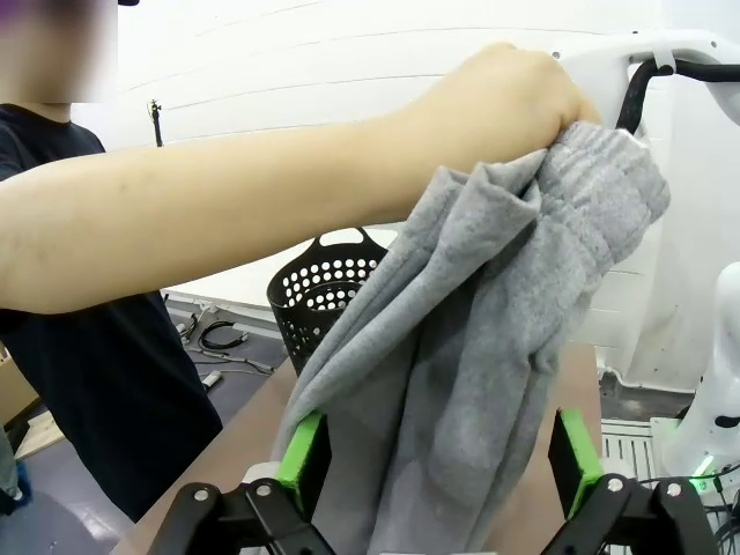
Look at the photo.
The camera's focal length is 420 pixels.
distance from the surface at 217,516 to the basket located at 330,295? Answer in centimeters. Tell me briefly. That's roughly 68 cm.
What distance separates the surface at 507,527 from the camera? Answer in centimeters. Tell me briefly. Looks like 45 cm.
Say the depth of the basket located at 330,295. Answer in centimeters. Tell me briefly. Approximately 76 cm.
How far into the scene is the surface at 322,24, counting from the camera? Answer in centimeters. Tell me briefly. About 163 cm from the camera.
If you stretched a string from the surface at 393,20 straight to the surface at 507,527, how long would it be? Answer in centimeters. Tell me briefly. Roughly 179 cm in a straight line.
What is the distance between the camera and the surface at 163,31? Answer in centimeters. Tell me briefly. Depth: 188 cm.
